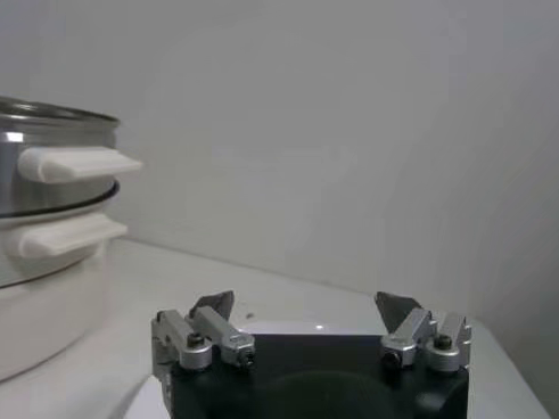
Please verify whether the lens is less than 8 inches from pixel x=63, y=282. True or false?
false
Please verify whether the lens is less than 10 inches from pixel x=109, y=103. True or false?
false
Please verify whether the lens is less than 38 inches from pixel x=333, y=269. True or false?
true
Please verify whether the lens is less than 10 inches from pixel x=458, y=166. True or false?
false
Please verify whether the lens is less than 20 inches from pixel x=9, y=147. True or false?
true
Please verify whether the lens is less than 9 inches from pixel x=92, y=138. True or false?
false
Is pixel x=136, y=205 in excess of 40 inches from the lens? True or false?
false
